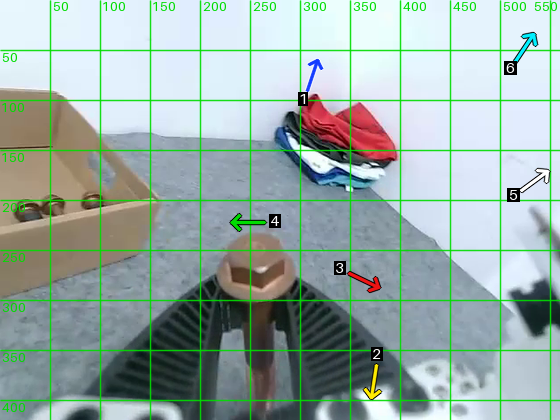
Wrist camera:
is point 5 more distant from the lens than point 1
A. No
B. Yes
A.
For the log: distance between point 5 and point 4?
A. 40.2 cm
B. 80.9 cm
A.
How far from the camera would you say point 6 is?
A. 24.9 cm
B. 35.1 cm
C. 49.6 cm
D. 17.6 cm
C.
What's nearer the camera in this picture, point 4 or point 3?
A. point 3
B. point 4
B.
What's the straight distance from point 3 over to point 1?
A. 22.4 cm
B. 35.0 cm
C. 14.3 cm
B.
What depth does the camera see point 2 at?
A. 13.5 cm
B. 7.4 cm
B.
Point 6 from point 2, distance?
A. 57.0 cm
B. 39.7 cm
A.
